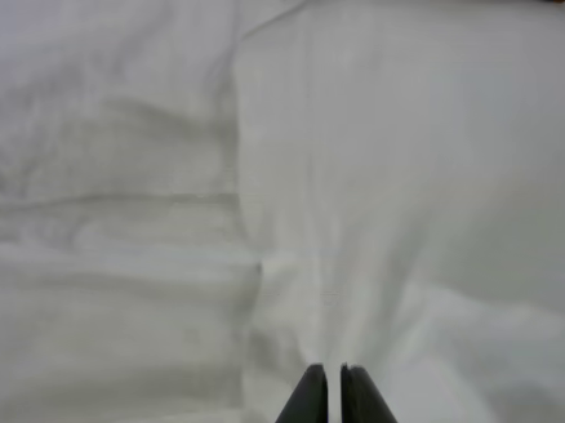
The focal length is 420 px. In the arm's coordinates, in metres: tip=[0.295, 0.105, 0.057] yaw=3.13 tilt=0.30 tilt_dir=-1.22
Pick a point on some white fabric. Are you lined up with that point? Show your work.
White fabric: at (365, 192)
Going straight down, the gripper lands at: (363, 295)
Gap right in the image: about 0.001 m
Gap up in the image: about 0.040 m
Image right, in the arm's axes = (cos(yaw), sin(yaw)) = (cos(3.13), sin(3.13)) = (-1.000, 0.012)
Image up, in the arm's axes = (-sin(yaw), cos(yaw)) = (-0.012, -1.000)
Move = gap right * image right + gap up * image up = 0.001 * (-1.000, 0.012) + 0.040 * (-0.012, -1.000) = (-0.001, -0.040) m
Target = tip + move = (0.295, 0.105) + (-0.001, -0.040) = (0.294, 0.065) m
Length of the move = sqrt((-0.001)^2 + (-0.040)^2) = 0.040 m
Lined up (within 0.02 m)? 0.040 >= 0.02, so no
